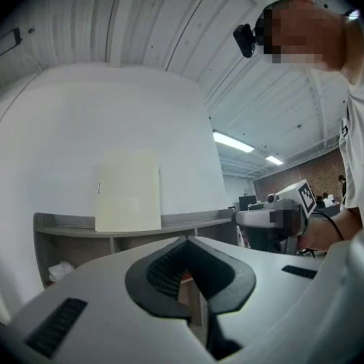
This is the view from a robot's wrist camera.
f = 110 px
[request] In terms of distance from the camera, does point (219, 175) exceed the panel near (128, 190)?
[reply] Yes.
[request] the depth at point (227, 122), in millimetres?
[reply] Approx. 1881 mm.
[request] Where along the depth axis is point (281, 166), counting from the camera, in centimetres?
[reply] Approx. 391.0 cm.
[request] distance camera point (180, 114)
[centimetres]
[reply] Approx. 76.5 cm.
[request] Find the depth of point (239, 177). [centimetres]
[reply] Approx. 483.7 cm.
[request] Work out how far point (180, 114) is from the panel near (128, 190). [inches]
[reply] Approx. 27.8 in.
